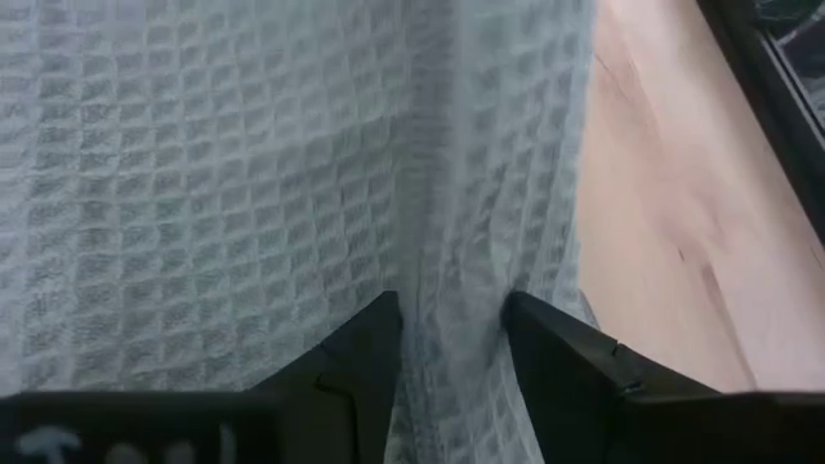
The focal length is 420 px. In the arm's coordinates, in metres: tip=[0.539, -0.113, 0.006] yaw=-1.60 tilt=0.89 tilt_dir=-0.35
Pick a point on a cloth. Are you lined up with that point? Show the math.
Cloth: at (450, 309)
Going straight down, the gripper lands at: (454, 305)
Error right in the image ≈ -0.004 m
Error up in the image ≈ -0.003 m
Image right, in the arm's axes = (cos(yaw), sin(yaw)) = (cos(-1.60), sin(-1.60)) = (-0.029, -1.000)
Image up, in the arm's axes = (-sin(yaw), cos(yaw)) = (1.000, -0.029)
Move = error right * image right + error up * image up = -0.004 * (-0.029, -1.000) + (-0.003) * (1.000, -0.029) = (-0.003, 0.004) m
New position = tip + move = (0.539, -0.113) + (-0.003, 0.004) = (0.536, -0.109) m
Distance to move = sqrt((-0.003)^2 + 0.004^2) = 0.005 m
Lined up (within 0.02 m)? 0.005 < 0.02, so yes
